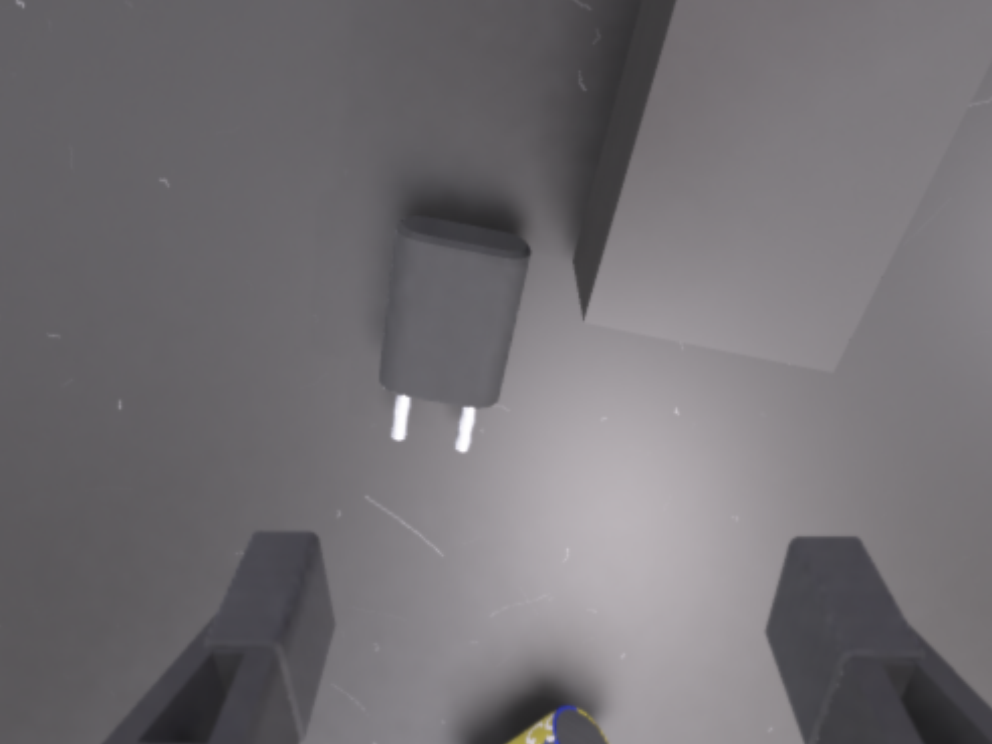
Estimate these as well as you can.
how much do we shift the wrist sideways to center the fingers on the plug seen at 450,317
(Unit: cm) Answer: left 2.2
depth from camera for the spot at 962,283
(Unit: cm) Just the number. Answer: 20.1
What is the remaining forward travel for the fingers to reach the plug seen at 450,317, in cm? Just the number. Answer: 10.3
